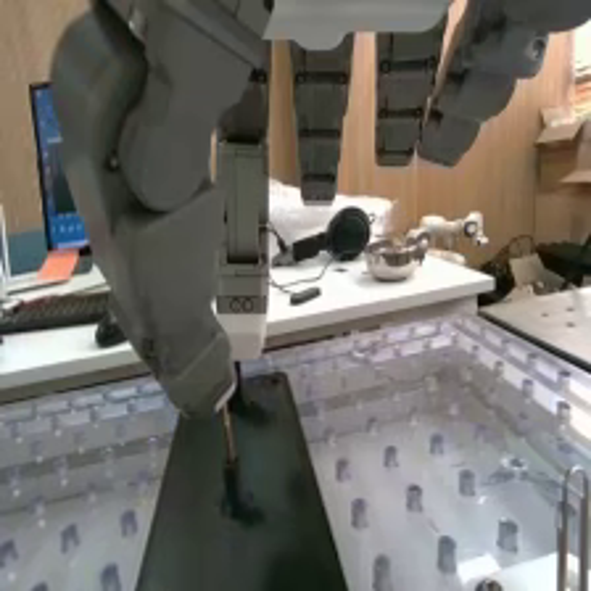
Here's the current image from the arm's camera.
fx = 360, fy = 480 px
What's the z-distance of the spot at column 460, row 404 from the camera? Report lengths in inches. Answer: The camera is 8.1 in from the spot at column 460, row 404.
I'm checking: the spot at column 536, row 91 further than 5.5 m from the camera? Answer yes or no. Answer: no
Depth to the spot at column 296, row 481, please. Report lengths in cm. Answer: 15.5 cm or so.
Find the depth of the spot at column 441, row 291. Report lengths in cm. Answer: Depth: 63.4 cm.
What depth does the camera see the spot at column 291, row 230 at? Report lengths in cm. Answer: Around 99.6 cm.
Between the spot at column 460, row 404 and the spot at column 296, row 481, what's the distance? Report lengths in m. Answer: Close to 0.107 m.
